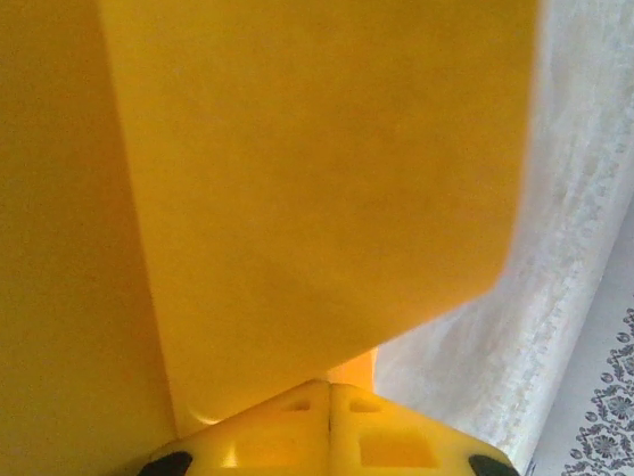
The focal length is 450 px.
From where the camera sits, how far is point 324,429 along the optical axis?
0.070 meters

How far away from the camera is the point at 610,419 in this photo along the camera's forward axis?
1.884 feet

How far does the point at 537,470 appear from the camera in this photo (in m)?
0.626

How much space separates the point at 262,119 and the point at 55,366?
0.040 meters

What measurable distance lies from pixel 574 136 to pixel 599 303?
48.2 centimetres

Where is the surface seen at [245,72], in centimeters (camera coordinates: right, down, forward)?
(-0.9, -2.1, 5.7)

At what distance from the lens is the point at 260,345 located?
0.075 meters

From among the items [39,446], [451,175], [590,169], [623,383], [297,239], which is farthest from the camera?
[623,383]

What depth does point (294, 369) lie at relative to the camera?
0.085 meters

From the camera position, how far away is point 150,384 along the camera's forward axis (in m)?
0.061

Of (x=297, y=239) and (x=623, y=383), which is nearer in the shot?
(x=297, y=239)

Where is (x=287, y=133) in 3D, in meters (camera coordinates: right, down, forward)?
(-0.004, -0.015, 0.066)

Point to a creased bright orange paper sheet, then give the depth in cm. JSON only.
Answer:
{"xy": [312, 171], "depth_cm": 7.2}

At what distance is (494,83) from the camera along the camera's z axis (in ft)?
0.380

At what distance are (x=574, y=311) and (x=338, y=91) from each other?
436mm

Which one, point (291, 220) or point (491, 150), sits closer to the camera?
point (291, 220)

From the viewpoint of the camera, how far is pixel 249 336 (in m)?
0.072

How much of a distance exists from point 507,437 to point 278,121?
1.186ft
